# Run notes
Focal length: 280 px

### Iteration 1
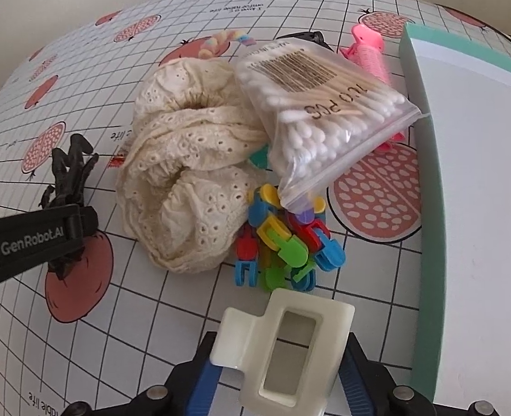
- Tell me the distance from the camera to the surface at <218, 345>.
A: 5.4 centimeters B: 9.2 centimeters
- B

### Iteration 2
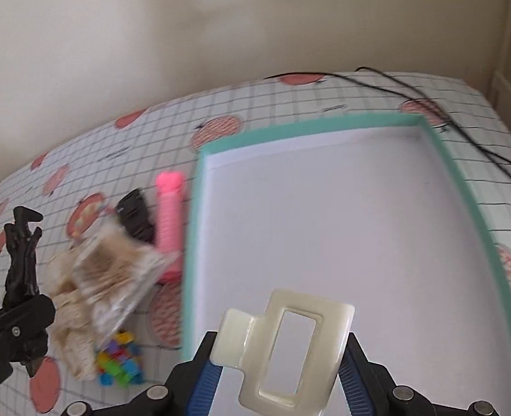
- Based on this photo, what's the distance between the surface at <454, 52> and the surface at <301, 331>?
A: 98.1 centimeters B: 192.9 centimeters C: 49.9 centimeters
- C
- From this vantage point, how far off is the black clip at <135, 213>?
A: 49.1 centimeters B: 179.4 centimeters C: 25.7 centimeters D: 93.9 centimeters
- C
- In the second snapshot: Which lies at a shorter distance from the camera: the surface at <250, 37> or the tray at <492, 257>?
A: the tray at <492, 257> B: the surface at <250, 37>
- A
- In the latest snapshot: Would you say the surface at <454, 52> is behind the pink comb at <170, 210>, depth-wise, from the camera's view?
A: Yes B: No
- A
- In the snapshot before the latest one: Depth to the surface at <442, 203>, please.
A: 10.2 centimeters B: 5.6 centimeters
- A
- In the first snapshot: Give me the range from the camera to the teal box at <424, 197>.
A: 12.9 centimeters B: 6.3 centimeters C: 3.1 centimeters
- A
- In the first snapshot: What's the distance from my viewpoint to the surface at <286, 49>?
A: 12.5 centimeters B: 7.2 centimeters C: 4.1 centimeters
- A
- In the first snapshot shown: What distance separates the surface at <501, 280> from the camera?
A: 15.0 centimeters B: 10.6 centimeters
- B
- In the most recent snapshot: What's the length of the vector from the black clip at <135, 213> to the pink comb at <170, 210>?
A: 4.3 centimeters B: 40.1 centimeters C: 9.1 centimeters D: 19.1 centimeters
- A
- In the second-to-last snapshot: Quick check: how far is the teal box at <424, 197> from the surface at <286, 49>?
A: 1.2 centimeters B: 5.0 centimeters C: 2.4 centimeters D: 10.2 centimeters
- D
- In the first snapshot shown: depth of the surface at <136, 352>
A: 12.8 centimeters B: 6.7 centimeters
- A
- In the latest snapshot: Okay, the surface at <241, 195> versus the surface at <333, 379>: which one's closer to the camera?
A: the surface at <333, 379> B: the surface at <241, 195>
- A
